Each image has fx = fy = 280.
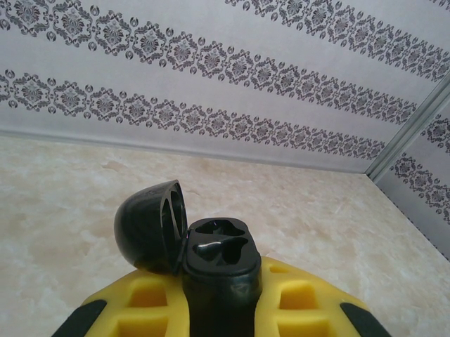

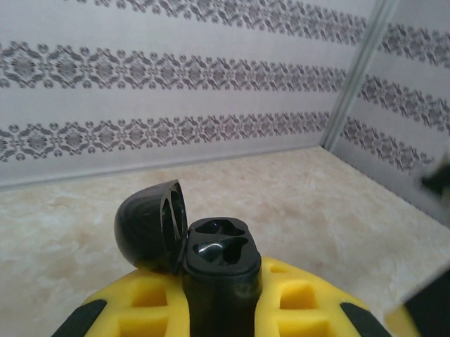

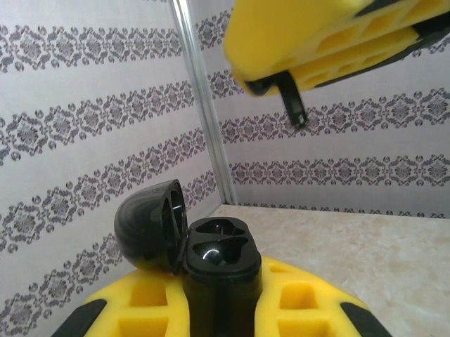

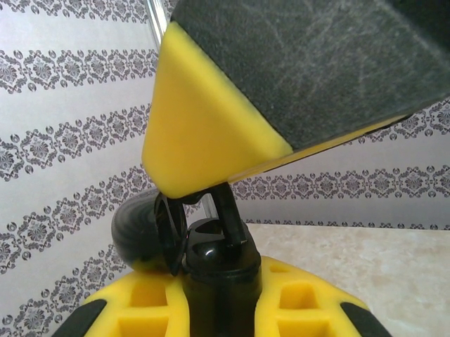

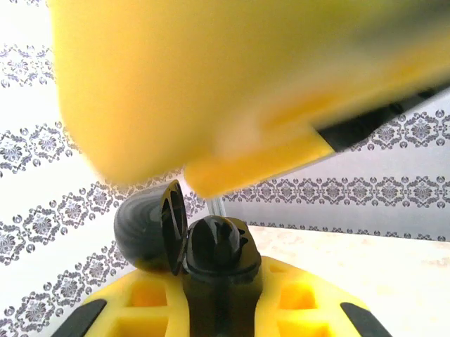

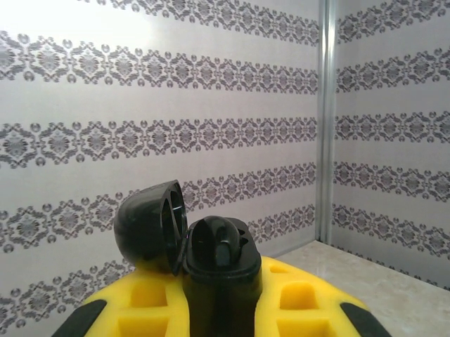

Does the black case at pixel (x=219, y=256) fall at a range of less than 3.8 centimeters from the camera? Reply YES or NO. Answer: NO
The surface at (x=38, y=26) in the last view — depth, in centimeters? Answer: approximately 43.0 centimeters
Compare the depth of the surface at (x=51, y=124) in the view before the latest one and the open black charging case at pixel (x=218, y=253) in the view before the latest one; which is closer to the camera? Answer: the open black charging case at pixel (x=218, y=253) in the view before the latest one
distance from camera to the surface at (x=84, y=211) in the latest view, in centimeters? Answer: approximately 49.8 centimeters
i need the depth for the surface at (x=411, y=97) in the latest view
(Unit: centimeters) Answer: approximately 64.6 centimeters
